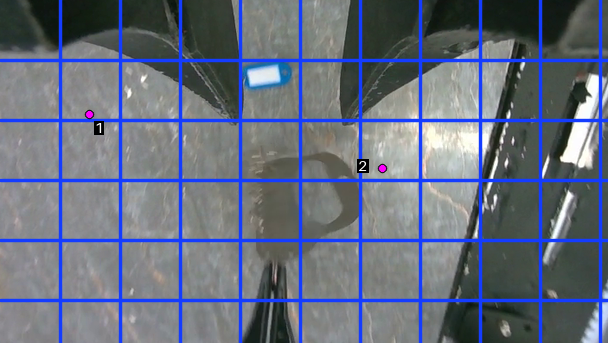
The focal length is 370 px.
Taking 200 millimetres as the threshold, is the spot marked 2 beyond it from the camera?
Yes

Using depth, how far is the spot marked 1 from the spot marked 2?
317 millimetres

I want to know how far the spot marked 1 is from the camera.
398 millimetres

